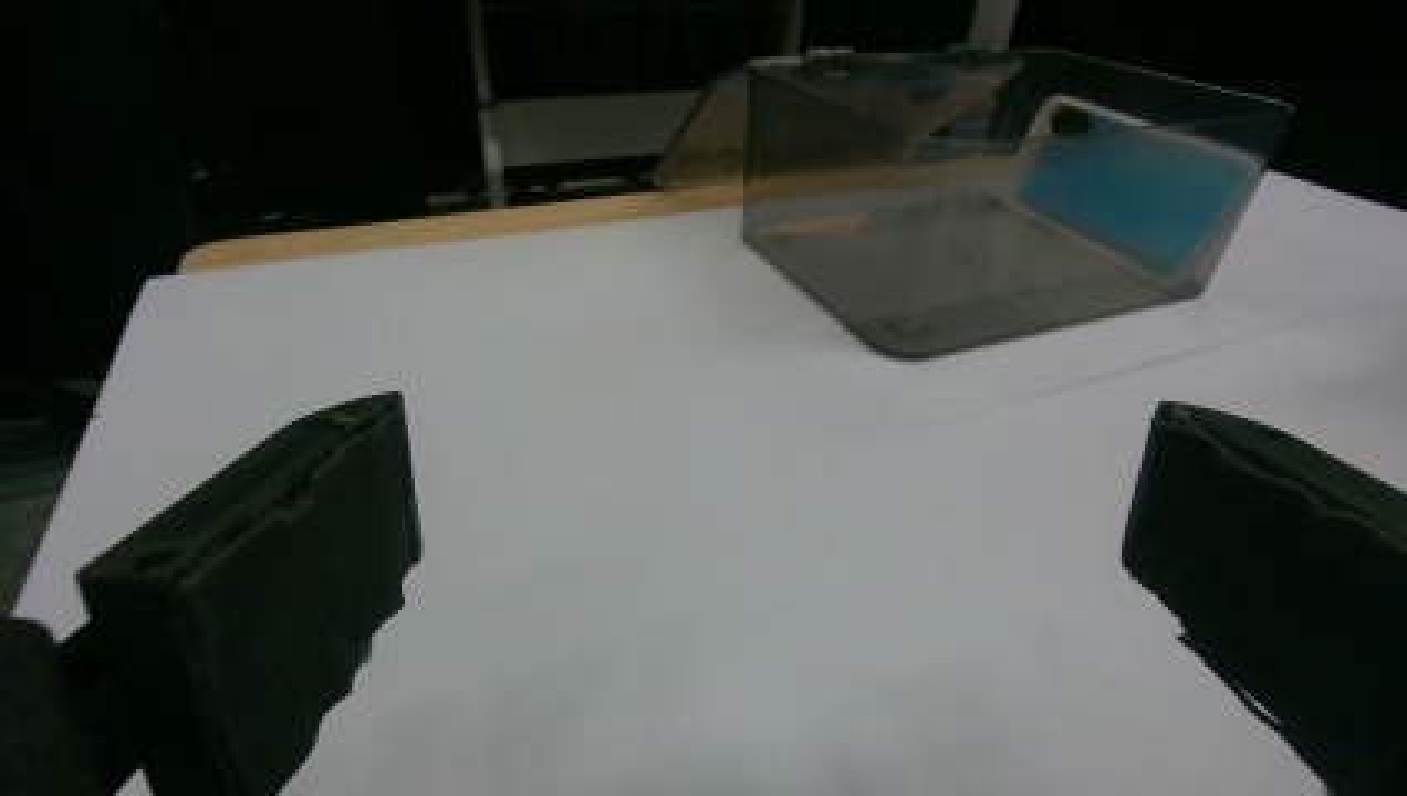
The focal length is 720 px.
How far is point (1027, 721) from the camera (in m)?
0.187
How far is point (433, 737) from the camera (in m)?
0.178
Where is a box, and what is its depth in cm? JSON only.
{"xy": [1000, 194], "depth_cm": 29.3}
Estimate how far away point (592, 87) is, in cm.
174.0
